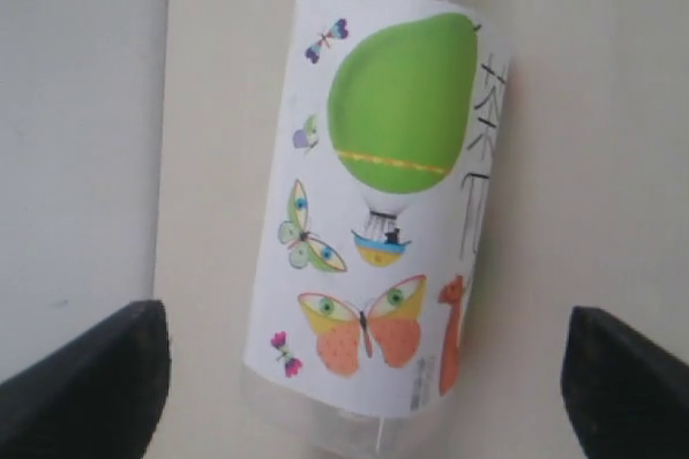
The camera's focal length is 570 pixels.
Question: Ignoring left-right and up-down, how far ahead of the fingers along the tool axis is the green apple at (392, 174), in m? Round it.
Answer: ~0.04 meters

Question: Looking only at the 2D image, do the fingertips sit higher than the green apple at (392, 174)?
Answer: no

